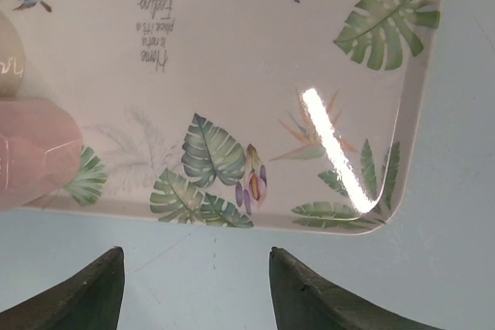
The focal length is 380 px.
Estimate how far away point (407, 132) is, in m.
0.335
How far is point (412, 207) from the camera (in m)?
0.362
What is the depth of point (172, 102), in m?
0.328
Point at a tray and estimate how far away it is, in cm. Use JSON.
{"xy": [248, 101], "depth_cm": 33.0}
